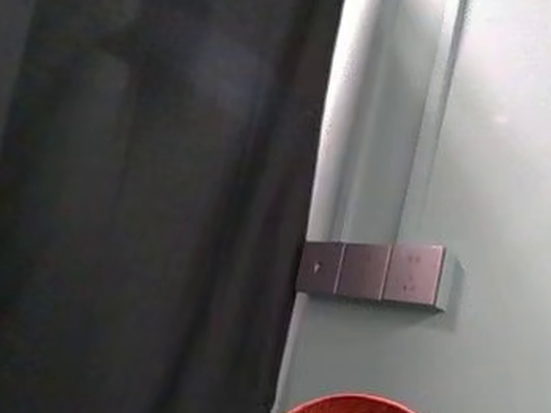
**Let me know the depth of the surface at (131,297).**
Around 91.8cm

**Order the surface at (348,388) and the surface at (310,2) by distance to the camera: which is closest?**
The surface at (348,388)

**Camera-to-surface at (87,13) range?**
Around 88.0cm

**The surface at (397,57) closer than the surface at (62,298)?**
No

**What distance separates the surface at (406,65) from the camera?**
Around 102.9cm

